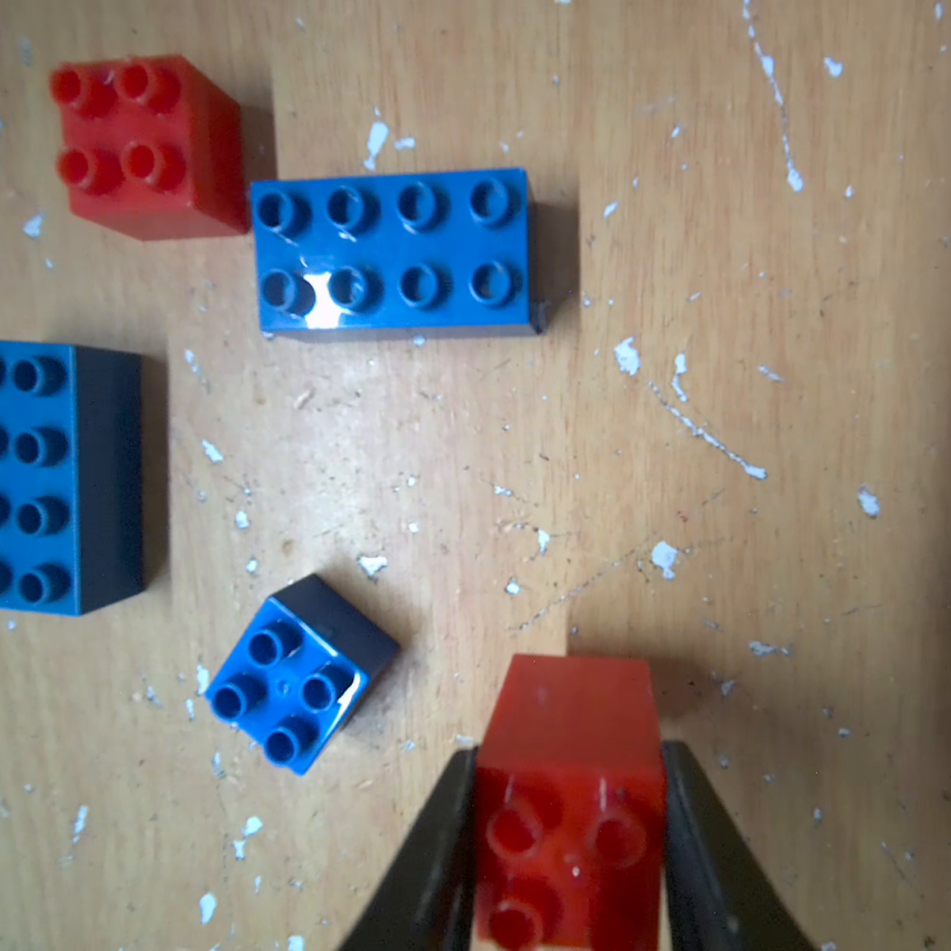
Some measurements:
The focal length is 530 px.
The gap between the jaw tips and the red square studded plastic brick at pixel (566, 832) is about 1.1 centimetres.
